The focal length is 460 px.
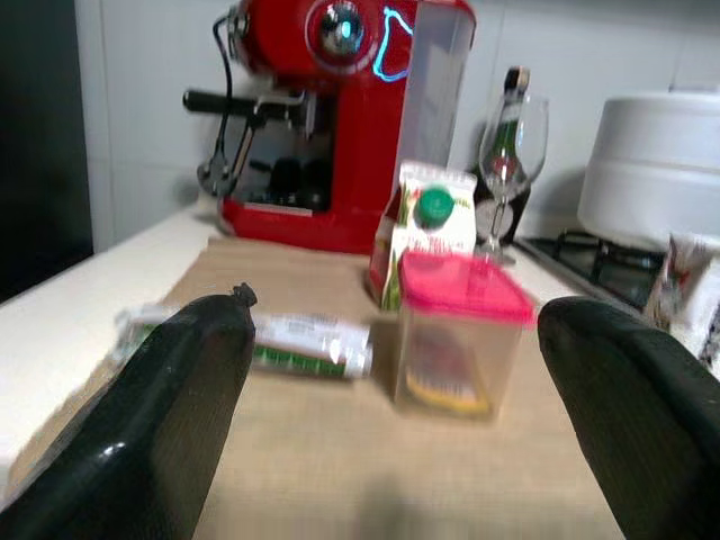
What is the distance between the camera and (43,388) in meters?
0.214

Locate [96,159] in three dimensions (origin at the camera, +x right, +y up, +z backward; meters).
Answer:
(-0.372, 0.154, -0.622)

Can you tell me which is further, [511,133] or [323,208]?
[511,133]

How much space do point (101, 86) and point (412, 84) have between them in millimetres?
430

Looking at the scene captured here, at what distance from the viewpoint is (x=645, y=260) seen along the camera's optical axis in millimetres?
527

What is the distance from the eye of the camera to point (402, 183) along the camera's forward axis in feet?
1.107

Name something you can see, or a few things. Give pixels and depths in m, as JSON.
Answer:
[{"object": "container", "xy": [460, 339], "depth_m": 0.197}]

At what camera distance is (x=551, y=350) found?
0.095 metres

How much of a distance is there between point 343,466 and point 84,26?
0.657m

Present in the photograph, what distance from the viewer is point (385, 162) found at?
0.462 m

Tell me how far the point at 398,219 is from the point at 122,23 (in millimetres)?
506

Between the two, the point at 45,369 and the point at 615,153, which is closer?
the point at 45,369

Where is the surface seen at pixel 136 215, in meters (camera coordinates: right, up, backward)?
(-0.330, 0.080, -0.652)

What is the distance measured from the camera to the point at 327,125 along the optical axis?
1.670 feet

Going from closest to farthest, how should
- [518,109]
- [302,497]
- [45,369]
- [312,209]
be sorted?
[302,497] < [45,369] < [312,209] < [518,109]

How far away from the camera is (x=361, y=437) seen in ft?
0.662

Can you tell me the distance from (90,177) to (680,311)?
0.690 meters

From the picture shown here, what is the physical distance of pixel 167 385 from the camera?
0.205 feet
